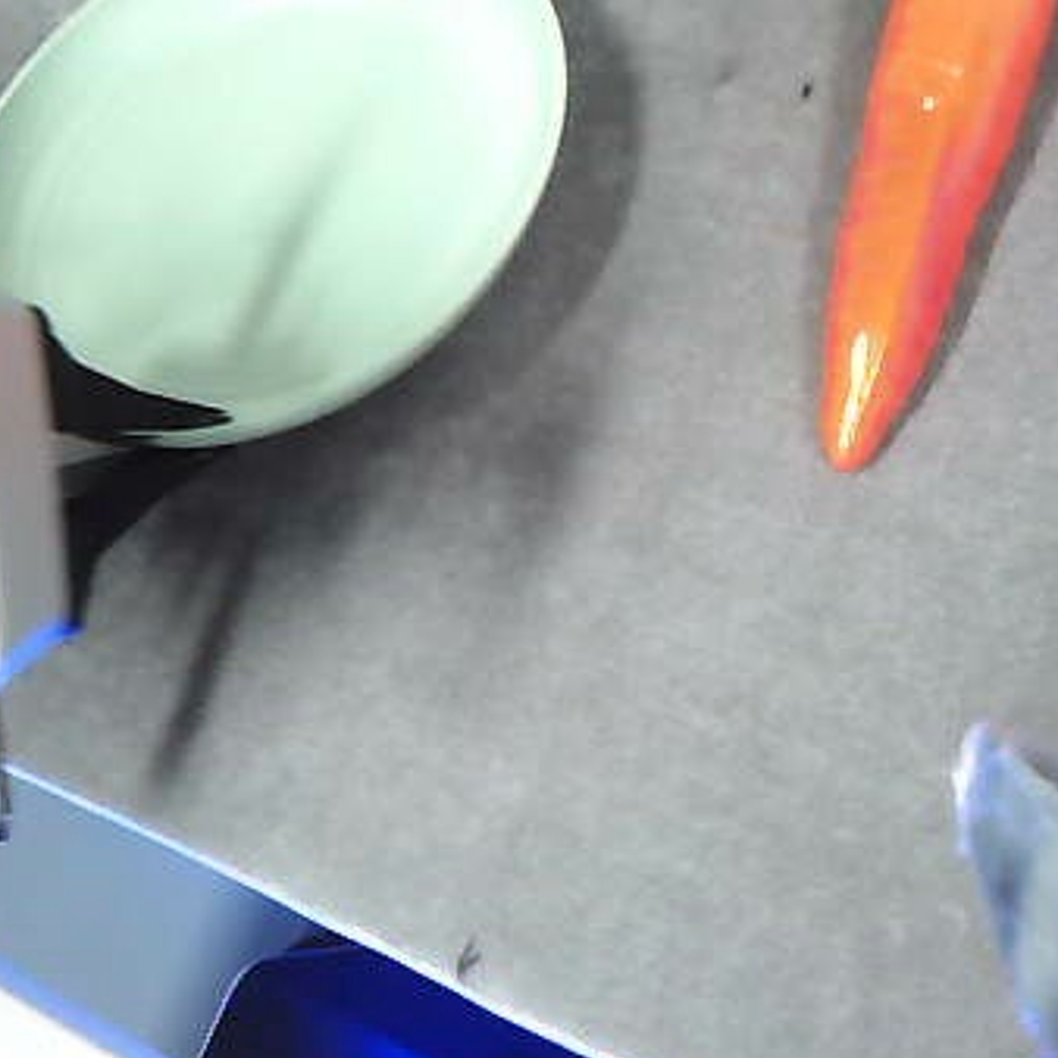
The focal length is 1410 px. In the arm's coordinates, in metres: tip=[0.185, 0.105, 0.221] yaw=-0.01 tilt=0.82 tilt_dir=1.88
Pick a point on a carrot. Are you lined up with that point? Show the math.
Carrot: at (934, 186)
Spot straight below the gripper: (769, 960)
Offset right in the image ≈ 0.054 m
Offset up in the image ≈ 0.174 m
Image right, in the arm's axes = (cos(yaw), sin(yaw)) = (cos(-0.01), sin(-0.01)) = (1.000, -0.010)
Image up, in the arm's axes = (-sin(yaw), cos(yaw)) = (0.010, 1.000)
Move = offset right × image right + offset up × image up = 0.054 × (1.000, -0.010) + 0.174 × (0.010, 1.000) = (0.056, 0.173) m
Target = tip + move = (0.185, 0.105) + (0.056, 0.173) = (0.241, 0.278) m
Distance to move = √(0.056² + 0.173²) = 0.182 m
Lined up (within 0.02 m)? 0.182 ≥ 0.02, so no
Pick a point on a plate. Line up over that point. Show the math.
Plate: at (277, 151)
Spot straight below the gripper: (769, 960)
Offset right in the image ≈ -0.136 m
Offset up in the image ≈ 0.243 m
Image right, in the arm's axes = (cos(yaw), sin(yaw)) = (cos(-0.01), sin(-0.01)) = (1.000, -0.010)
Image up, in the arm's axes = (-sin(yaw), cos(yaw)) = (0.010, 1.000)
Move = offset right × image right + offset up × image up = -0.136 × (1.000, -0.010) + 0.243 × (0.010, 1.000) = (-0.134, 0.244) m
Target = tip + move = (0.185, 0.105) + (-0.134, 0.244) = (0.051, 0.349) m
Distance to move = √((-0.134)² + 0.244²) = 0.278 m
Already lined up (within 0.02 m)? 0.278 ≥ 0.02, so no
